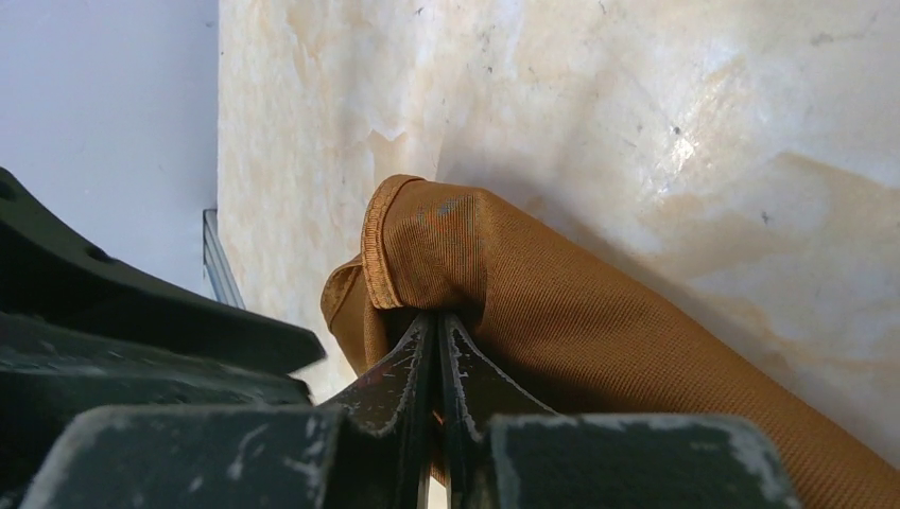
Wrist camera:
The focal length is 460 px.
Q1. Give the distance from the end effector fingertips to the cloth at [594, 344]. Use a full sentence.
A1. The gap from the gripper tips to the cloth at [594, 344] is around 6.2 centimeters.

